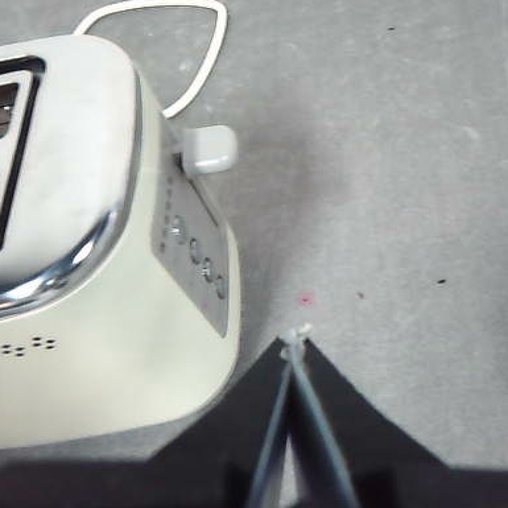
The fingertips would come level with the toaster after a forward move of nine centimetres.
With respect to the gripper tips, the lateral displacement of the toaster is nine centimetres left.
